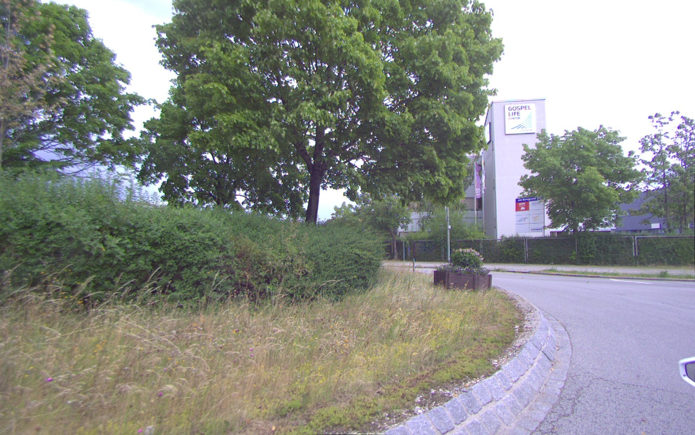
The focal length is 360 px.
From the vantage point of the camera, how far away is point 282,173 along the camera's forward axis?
55.1 feet

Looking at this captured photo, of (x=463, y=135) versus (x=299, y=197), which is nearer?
(x=463, y=135)

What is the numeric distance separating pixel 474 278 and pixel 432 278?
43.7 inches

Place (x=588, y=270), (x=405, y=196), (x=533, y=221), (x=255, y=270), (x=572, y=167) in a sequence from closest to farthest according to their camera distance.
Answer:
1. (x=255, y=270)
2. (x=405, y=196)
3. (x=588, y=270)
4. (x=572, y=167)
5. (x=533, y=221)

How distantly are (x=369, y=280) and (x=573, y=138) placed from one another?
2074 centimetres

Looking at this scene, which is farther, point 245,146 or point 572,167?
point 572,167

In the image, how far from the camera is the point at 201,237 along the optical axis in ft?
17.0

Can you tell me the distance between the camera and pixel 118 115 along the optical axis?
10748 mm

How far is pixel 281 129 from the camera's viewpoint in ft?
23.0

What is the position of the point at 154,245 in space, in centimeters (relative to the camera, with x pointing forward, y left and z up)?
(487, 268, -33)

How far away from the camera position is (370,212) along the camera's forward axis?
30.3 metres

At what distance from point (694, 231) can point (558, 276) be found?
1265cm

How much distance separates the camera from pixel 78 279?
4.38m

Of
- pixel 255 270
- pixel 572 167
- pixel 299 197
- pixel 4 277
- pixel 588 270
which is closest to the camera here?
pixel 4 277

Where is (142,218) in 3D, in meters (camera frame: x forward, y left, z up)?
(4.75, 2.77, 0.02)

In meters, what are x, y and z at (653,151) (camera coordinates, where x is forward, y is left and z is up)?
(23.56, -20.03, 4.34)

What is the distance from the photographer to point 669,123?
24.0m

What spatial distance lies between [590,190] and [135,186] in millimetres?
23384

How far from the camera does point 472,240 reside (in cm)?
2656

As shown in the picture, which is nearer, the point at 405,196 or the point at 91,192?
the point at 91,192

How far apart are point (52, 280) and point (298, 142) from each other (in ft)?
18.4

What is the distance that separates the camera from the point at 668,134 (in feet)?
78.6

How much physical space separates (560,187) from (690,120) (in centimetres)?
948
